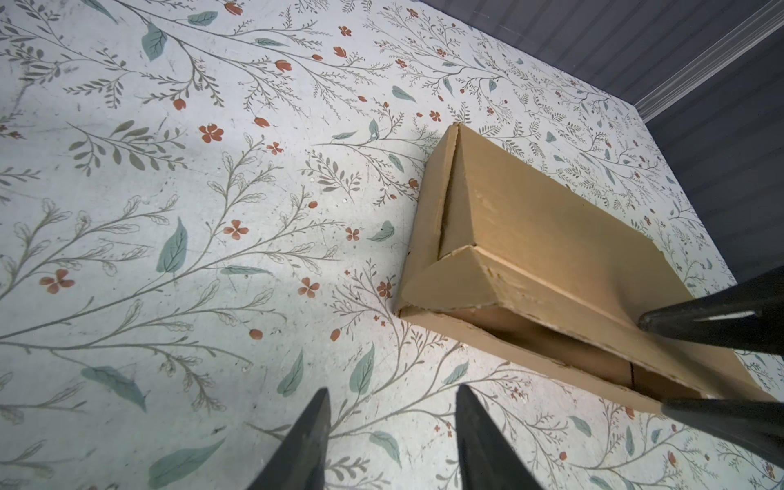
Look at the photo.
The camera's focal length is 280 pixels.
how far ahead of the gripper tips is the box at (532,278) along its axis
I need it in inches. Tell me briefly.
The box at (532,278): 2.7 inches.
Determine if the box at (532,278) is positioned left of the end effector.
no
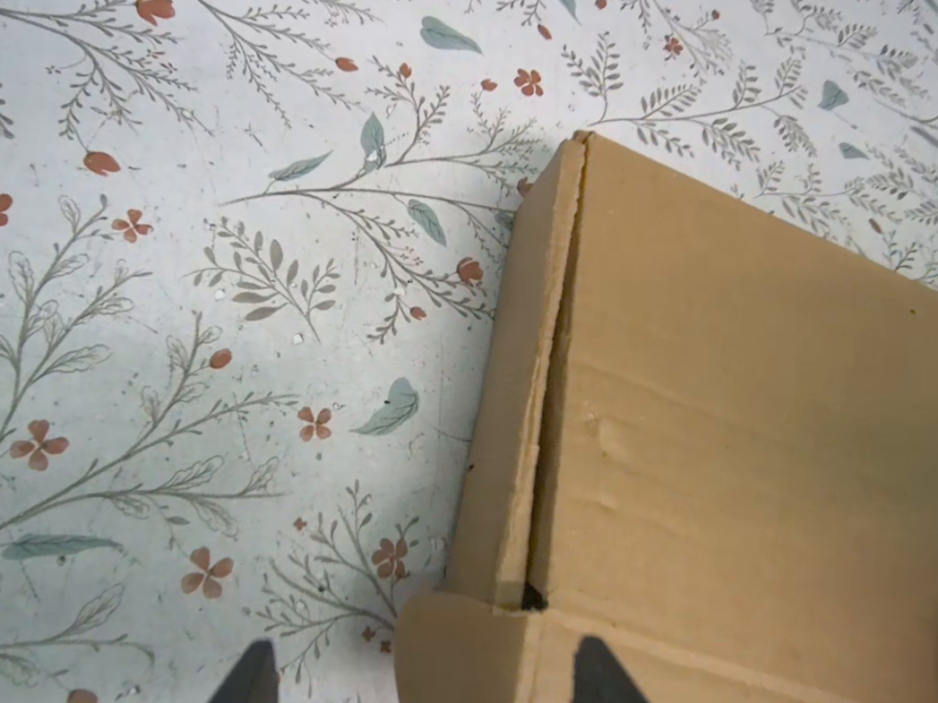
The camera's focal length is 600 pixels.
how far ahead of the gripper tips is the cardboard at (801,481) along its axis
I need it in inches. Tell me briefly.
The cardboard at (801,481): 3.6 inches.
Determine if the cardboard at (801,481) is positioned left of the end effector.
no
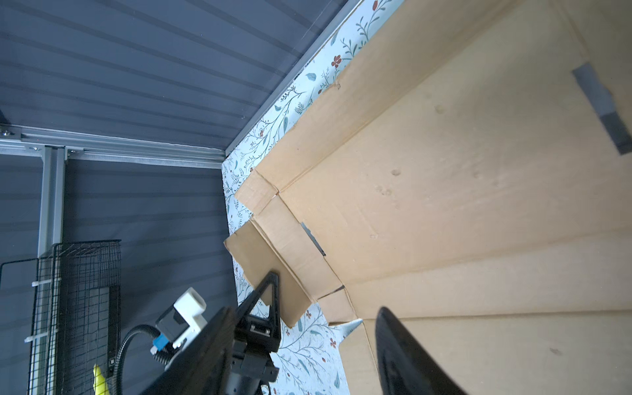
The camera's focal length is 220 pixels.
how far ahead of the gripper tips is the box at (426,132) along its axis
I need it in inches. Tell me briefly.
The box at (426,132): 5.9 inches.
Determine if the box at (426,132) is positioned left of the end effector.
no
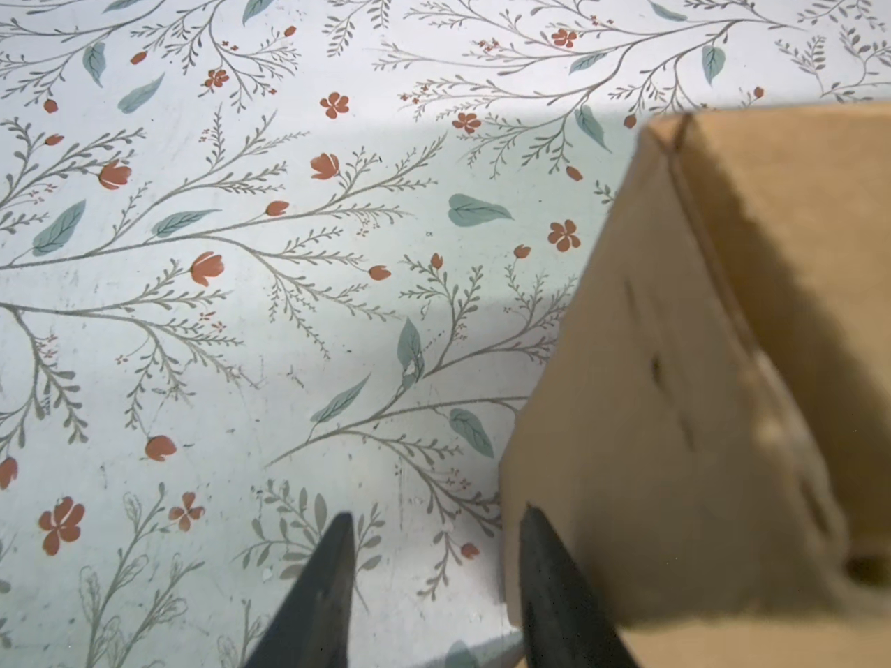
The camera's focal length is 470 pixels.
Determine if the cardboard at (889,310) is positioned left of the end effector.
no
